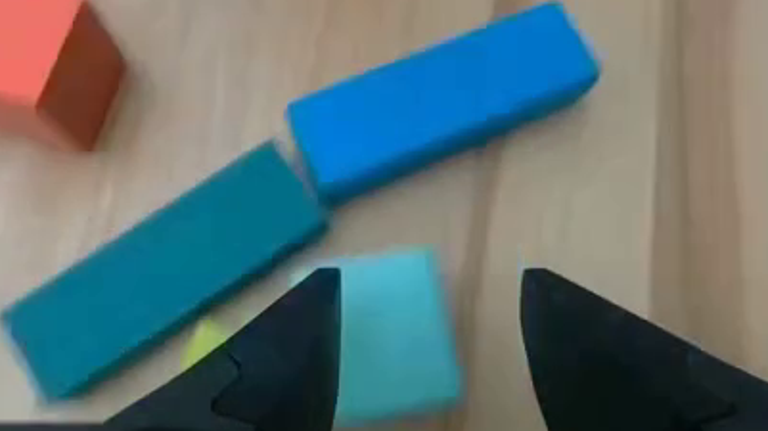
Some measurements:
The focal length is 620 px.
- Horizontally in the photo, is the path from the blue bar seen at 443,98 to the dark teal bar seen at 159,267 to the right or to the left?
A. left B. right
- A. left
- Measured against the dark teal bar seen at 159,267, does the small teal cube seen at 389,336 sit left or right in the frame?
A. left B. right
- B. right
- The dark teal bar seen at 159,267 doesn't move. Which direction in the frame, up or down, does the blue bar seen at 443,98 have to travel to reach it?
A. down B. up
- A. down
- In image coordinates, must the small teal cube seen at 389,336 move up or down to reach the blue bar seen at 443,98?
A. down B. up
- B. up
